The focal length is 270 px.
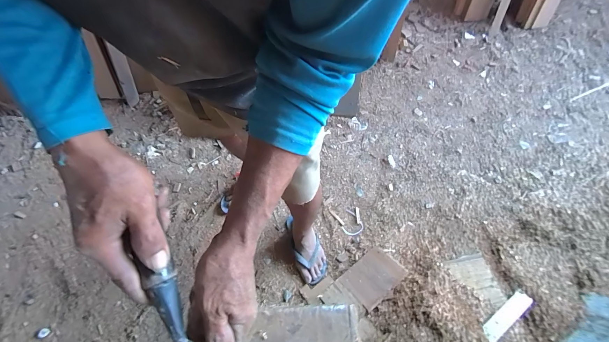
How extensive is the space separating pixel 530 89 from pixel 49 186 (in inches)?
91.06

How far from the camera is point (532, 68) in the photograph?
4.705 ft

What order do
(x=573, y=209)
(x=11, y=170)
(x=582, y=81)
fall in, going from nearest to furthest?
(x=573, y=209)
(x=11, y=170)
(x=582, y=81)

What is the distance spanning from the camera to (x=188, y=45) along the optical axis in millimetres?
265

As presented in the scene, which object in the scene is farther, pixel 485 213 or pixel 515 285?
pixel 485 213

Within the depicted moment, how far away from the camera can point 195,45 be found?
0.879 ft

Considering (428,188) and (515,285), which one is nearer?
(515,285)

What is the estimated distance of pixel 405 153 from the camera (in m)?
1.199

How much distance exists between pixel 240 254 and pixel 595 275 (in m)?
1.266

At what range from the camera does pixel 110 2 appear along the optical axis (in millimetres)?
218

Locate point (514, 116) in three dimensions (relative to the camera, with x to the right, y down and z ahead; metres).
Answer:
(1.015, -0.263, 1.308)

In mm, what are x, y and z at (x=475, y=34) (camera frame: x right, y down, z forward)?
(970, -776, 1533)

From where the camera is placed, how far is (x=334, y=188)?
1130mm

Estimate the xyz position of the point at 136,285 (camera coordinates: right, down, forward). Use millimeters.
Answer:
(-160, 109, 257)

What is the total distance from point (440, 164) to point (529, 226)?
38.4cm

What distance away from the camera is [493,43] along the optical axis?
1479mm

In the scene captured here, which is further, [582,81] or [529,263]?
[582,81]

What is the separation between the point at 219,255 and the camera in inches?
11.23

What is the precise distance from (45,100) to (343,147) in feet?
3.529

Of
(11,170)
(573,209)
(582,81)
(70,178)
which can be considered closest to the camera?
(70,178)

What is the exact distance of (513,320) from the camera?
840mm

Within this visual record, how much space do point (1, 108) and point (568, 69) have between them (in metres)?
2.866

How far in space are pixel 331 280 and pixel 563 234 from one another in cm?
87.5
